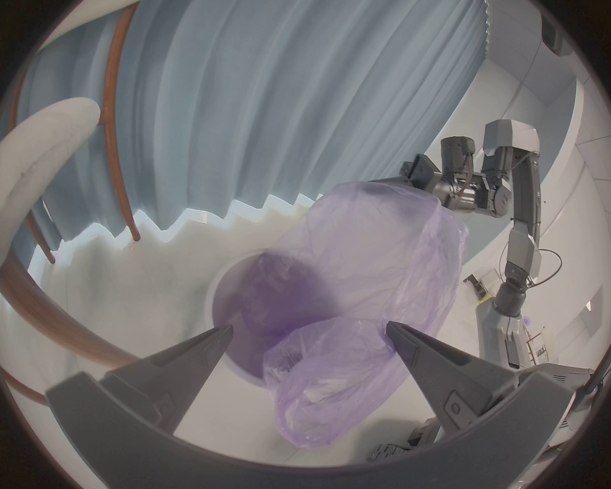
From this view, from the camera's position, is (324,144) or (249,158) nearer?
(249,158)

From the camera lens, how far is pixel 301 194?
94.6 centimetres

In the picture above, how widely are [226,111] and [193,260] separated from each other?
1.434 ft

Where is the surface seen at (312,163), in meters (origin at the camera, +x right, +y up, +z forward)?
(0.032, 0.360, 0.682)

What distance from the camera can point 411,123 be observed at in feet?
3.098

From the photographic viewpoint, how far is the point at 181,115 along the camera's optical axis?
0.908 feet

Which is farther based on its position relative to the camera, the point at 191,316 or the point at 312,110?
the point at 312,110

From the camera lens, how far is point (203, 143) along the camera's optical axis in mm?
385

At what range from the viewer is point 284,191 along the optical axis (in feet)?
2.571

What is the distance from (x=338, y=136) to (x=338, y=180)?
13.20 inches

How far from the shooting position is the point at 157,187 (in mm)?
329

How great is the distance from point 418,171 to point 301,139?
571mm

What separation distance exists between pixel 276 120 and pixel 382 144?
0.859 m

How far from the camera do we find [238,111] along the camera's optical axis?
0.335 metres

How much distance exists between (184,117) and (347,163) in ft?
2.842

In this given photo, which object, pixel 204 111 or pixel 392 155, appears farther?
pixel 392 155

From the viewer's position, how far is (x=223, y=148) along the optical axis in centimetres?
40.3

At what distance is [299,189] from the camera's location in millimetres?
769

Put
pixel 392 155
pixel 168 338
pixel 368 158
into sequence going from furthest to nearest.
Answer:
1. pixel 392 155
2. pixel 368 158
3. pixel 168 338

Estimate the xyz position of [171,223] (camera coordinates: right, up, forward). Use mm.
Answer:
(-448, 73, 454)

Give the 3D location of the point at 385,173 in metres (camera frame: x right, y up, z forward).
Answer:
(0.764, 0.684, 1.399)

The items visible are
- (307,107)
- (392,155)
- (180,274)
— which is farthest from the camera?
(392,155)

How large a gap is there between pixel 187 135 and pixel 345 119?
2.179ft
